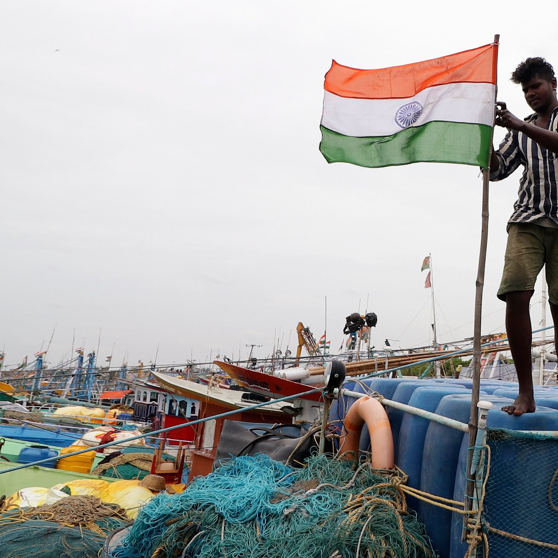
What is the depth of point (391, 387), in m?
5.406
